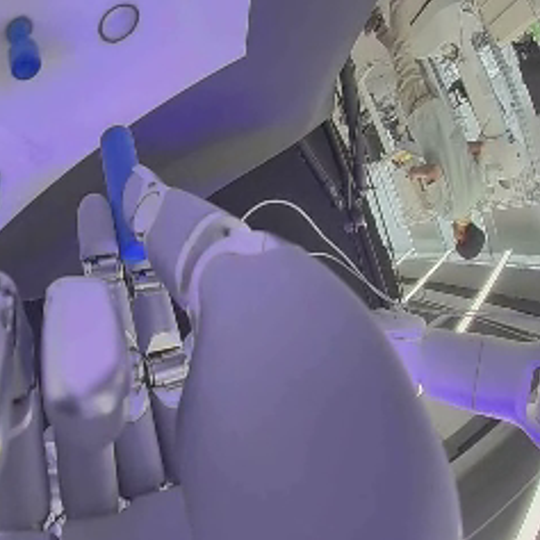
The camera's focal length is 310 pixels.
<question>Which one's further back, the blue pin at 21,48 or the spot at pixel 208,119?</question>
<answer>The spot at pixel 208,119 lies farther out.</answer>
<question>How much distance separates the camera from the spot at pixel 23,23? A rough figure will do.</question>
<answer>It's roughly 9 centimeters from the lens.</answer>
<question>Depth-wise, which is further back, the spot at pixel 372,108 or the spot at pixel 447,42?</question>
<answer>Probably the spot at pixel 372,108.</answer>
<question>which is deeper the spot at pixel 219,103 or the spot at pixel 5,12</question>
<answer>That would be the spot at pixel 219,103.</answer>
<question>Tell me how far it is between the spot at pixel 208,119 and the blue pin at 21,48. A rough figure will do.</question>
<answer>Approximately 25 centimeters.</answer>
<question>please estimate depth for the spot at pixel 288,151
A rough figure will do.</question>
<answer>It's about 70 centimeters away.</answer>
